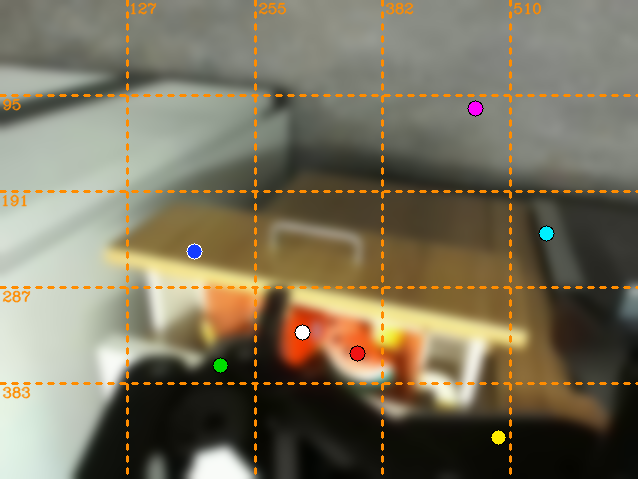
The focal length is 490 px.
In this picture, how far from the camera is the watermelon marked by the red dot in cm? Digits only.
54.2

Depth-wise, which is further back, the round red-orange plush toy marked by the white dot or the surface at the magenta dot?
surface at the magenta dot

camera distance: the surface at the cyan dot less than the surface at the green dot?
Nope.

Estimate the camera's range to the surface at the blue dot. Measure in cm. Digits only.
54.4

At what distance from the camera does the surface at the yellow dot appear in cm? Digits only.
8.9

